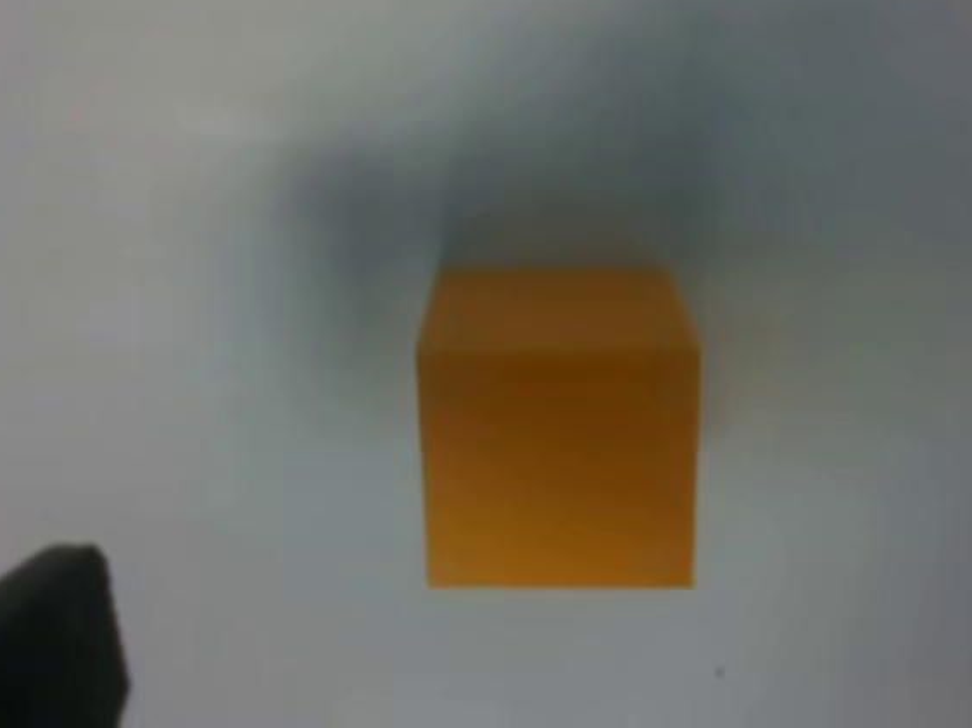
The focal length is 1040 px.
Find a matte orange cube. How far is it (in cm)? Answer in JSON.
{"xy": [558, 426], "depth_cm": 14.7}
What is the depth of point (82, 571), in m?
0.111
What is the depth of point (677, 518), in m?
0.151
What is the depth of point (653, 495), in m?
0.150
